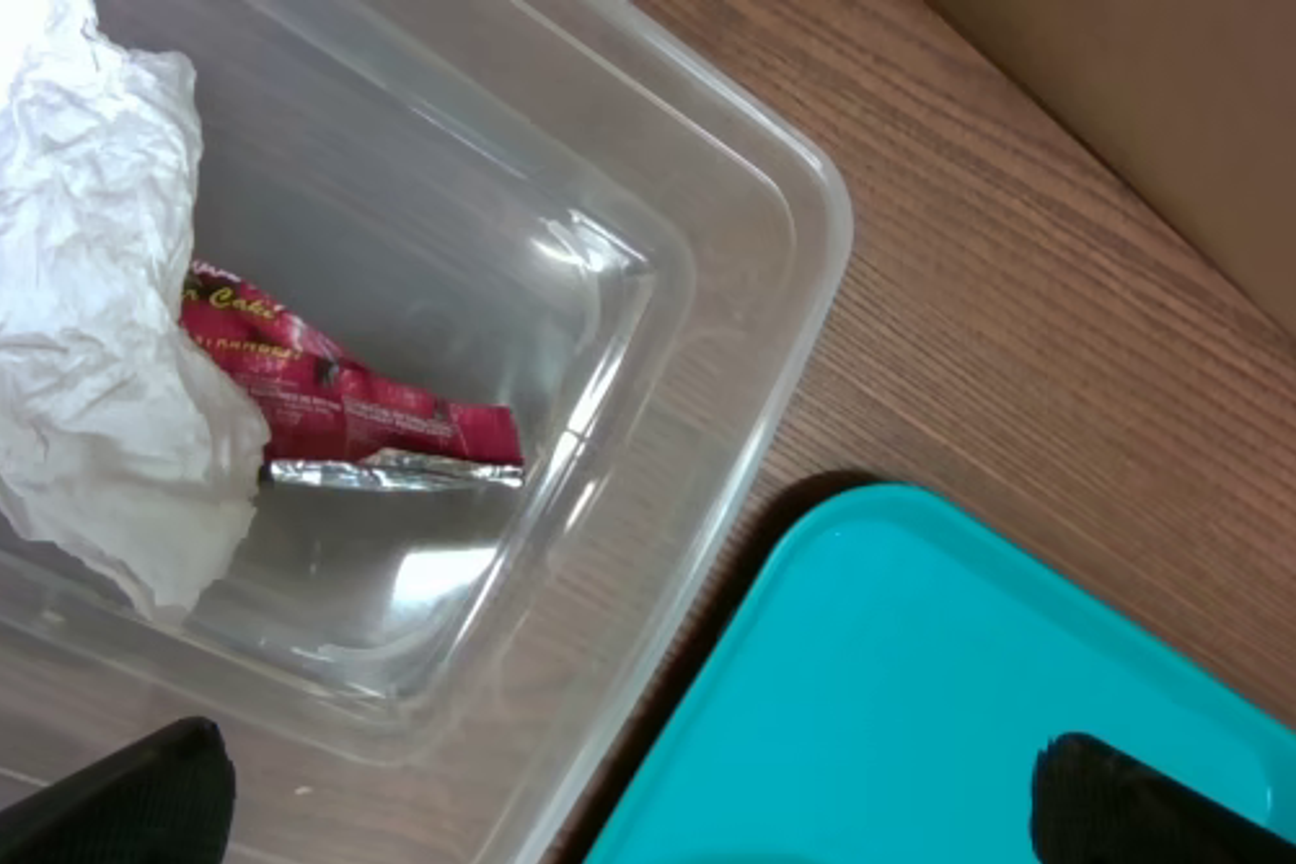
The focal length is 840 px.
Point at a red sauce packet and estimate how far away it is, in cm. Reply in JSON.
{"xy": [371, 435], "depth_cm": 21.7}
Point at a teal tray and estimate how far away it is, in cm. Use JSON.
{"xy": [821, 813], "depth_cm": 31.0}
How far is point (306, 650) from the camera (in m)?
0.253
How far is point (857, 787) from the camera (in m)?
0.313
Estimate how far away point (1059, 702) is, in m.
0.335
